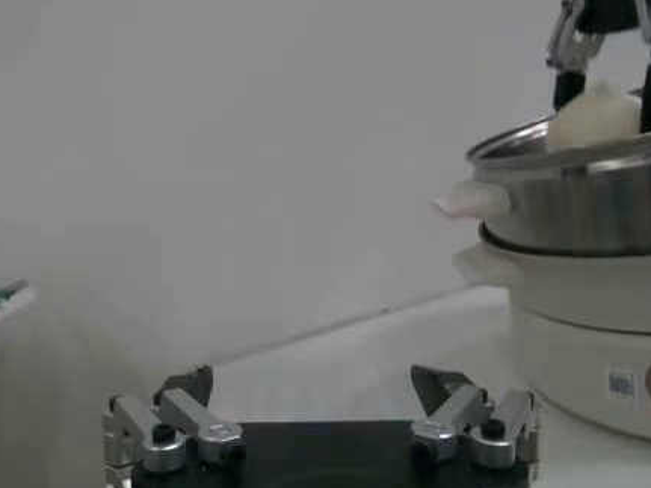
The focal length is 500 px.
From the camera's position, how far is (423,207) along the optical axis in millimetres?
716

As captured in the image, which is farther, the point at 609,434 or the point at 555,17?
the point at 555,17

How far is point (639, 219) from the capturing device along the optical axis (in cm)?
31.4

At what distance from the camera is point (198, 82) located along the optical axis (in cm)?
66.7

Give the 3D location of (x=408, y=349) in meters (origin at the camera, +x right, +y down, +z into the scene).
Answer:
(0.100, 0.129, 0.611)

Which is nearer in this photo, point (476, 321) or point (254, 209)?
point (476, 321)

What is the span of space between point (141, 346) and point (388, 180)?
447mm

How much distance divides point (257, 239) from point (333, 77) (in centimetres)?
24.5

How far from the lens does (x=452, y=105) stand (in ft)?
2.257

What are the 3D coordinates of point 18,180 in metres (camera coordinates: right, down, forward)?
(-0.442, -0.091, 0.681)

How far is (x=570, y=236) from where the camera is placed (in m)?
0.350

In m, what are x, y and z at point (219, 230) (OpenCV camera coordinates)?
(-0.154, -0.019, 0.709)

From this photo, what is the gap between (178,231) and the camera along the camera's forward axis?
706mm

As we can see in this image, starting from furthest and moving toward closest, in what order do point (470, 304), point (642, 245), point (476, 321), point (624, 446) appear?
point (470, 304) → point (476, 321) → point (624, 446) → point (642, 245)

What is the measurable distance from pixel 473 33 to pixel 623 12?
31.3 cm

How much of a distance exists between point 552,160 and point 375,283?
416mm

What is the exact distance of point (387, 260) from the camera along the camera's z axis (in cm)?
72.9

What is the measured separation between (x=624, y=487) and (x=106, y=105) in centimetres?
69.4

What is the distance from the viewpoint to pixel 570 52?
423 mm

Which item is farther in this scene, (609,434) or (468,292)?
(468,292)

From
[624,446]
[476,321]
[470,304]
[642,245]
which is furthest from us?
[470,304]

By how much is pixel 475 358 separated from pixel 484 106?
1.132 feet

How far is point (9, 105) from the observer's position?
0.660 m
